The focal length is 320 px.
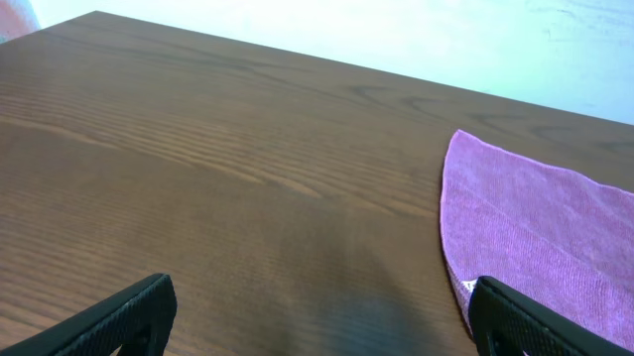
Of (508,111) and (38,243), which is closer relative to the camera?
(38,243)

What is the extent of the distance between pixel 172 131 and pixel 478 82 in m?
0.518

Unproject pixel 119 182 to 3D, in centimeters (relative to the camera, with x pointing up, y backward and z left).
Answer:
(-0.5, -30.6, 18.7)

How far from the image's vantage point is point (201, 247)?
0.874 feet

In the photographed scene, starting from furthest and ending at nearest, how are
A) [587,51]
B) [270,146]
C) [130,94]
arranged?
[587,51]
[130,94]
[270,146]

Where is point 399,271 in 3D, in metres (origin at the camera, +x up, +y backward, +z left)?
(-0.080, -0.274, -0.070)

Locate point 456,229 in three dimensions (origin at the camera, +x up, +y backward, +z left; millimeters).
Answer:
(-51, -318, -139)

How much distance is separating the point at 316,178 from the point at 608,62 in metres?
0.543

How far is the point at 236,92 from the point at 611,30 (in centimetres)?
58.2

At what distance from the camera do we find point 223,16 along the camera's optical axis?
0.595 metres

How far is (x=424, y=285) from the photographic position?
0.267 meters

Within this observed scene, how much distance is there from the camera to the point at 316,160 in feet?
1.211

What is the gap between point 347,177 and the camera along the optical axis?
356mm

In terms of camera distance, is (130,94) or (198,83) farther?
(198,83)

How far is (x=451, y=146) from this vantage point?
422 millimetres

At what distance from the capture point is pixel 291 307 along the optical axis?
0.781 ft

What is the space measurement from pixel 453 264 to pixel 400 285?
58 millimetres

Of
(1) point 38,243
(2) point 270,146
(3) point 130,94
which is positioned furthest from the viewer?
(3) point 130,94

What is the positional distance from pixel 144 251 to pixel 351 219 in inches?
7.10

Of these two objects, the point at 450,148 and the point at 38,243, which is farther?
the point at 450,148

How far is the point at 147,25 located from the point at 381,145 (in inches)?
19.92

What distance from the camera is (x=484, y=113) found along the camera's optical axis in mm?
512

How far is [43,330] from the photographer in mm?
206
